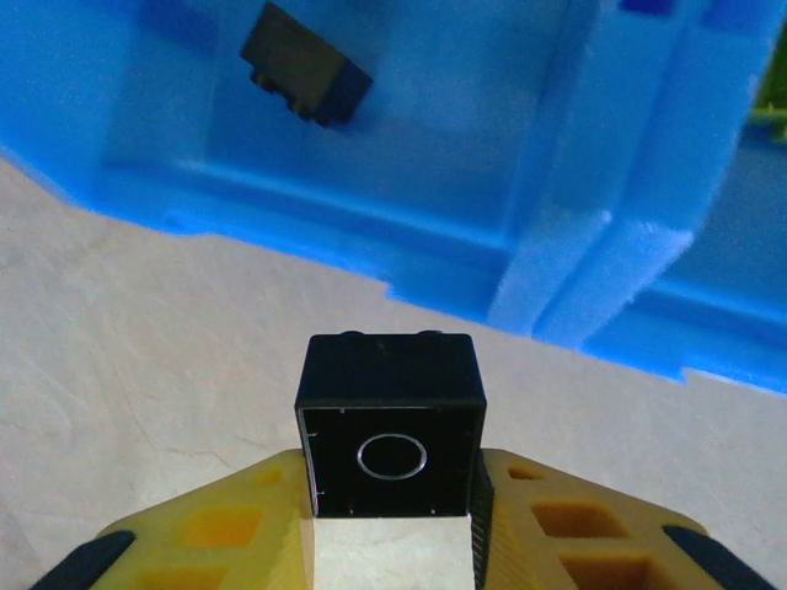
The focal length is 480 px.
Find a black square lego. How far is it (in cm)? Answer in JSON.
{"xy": [391, 405], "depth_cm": 7.9}
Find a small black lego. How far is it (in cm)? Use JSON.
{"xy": [321, 85], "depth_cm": 15.1}
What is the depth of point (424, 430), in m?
0.081
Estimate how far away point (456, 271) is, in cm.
13.1
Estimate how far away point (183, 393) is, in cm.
22.8
